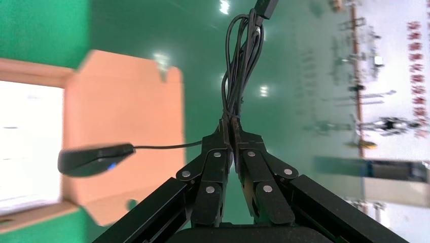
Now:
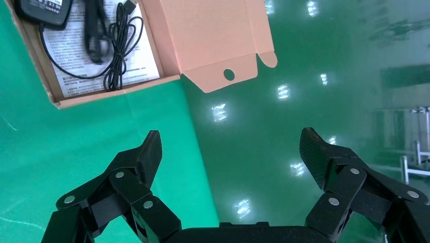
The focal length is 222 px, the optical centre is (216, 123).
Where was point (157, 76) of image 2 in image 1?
[55, 201]
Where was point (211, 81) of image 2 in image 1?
[110, 213]
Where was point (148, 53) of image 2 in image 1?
[54, 178]
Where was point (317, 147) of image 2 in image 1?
on the gripper
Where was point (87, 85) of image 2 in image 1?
out of view
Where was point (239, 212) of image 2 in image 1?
out of view
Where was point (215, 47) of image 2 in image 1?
[125, 179]
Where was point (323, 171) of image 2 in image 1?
on the gripper
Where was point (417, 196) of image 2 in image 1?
on the gripper
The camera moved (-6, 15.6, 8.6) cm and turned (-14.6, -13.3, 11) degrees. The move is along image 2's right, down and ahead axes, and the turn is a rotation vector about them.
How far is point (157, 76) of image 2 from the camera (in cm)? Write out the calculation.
Match in image 1: (55, 201)
Lens distortion: small
With the camera's turn undone = (55, 201) rotated by (14.6, 13.3, -11) degrees = (139, 156)
Shift in y = 156 - 76 = 80 px
Pixels from centre = 156 - 123 = 33 px
Depth = (focal length * move down - pixels from centre * move ahead) / shift = (222 * 15.6 - 33 * 8.6) / 80 = (3463.2 - 283.8) / 80 = 3179.4 / 80 = 39.7 cm
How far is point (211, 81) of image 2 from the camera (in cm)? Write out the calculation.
Match in image 1: (110, 213)
Lens distortion: small
With the camera's turn undone = (110, 213) rotated by (14.6, 13.3, -11) degrees = (184, 160)
Shift in y = 160 - 81 = 79 px
Pixels from centre = 160 - 123 = 37 px
Depth = (focal length * move down - pixels from centre * move ahead) / shift = (222 * 15.6 - 37 * 8.6) / 79 = (3463.2 - 318.2) / 79 = 3145 / 79 = 39.8 cm
